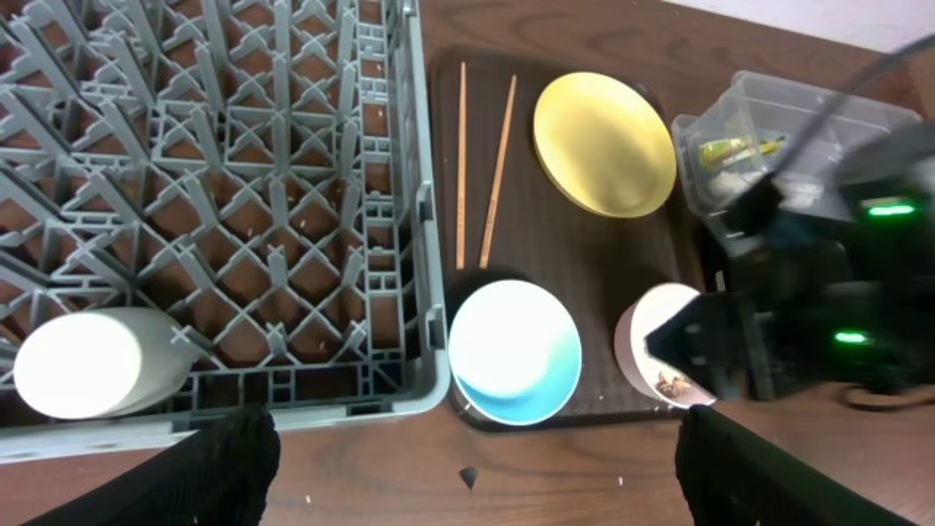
the small white cup @ x=95, y=363 less than 10 centimetres from the end effector fingertips
=> No
